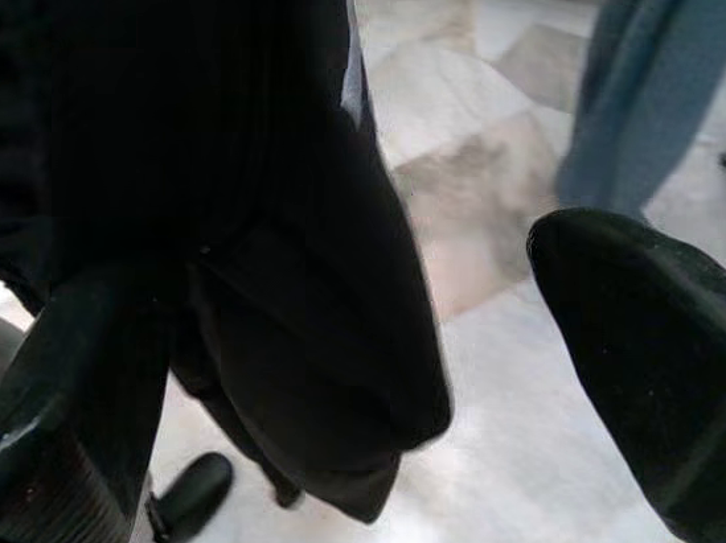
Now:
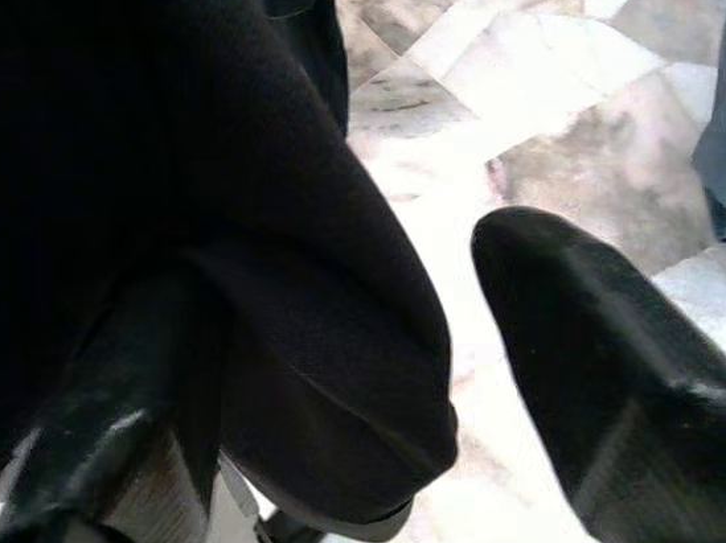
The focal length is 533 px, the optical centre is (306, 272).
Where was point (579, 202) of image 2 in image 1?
[462, 216]
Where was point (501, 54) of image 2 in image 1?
[402, 78]
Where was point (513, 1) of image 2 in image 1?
[416, 34]
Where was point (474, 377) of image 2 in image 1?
hidden
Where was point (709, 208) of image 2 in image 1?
hidden
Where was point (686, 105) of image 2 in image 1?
[549, 142]
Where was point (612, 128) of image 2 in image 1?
[492, 155]
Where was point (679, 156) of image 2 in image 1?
[542, 184]
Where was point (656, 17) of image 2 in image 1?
[530, 67]
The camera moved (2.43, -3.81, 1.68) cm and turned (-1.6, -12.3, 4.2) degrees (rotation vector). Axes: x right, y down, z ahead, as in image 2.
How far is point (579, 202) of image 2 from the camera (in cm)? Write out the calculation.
In image 1: (462, 216)
Lens distortion: small
With the camera's turn undone = (462, 216) rotated by (1.6, 12.3, -4.2) degrees = (592, 178)
Shift in y = 178 − 202 = -24 px
Pixels from centre = 178 − 272 = -94 px
Depth = (focal length × move down − pixels from centre × move ahead) ÷ shift = (533 × (-3.81) − (-94) × 1.68) ÷ (-24) = (-2030.73 − (-157.92)) ÷ (-24) = -1872.81 ÷ (-24) = 78.0 cm
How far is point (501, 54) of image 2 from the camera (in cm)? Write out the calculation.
In image 1: (402, 78)
Lens distortion: small
With the camera's turn undone = (402, 78) rotated by (1.6, 12.3, -4.2) degrees = (512, 37)
Shift in y = 37 − 54 = -17 px
Pixels from centre = 37 − 272 = -235 px
Depth = (focal length × move down − pixels from centre × move ahead) ÷ shift = (533 × (-3.81) − (-235) × 1.68) ÷ (-17) = (-2030.73 − (-394.8)) ÷ (-17) = -1635.93 ÷ (-17) = 96.2 cm
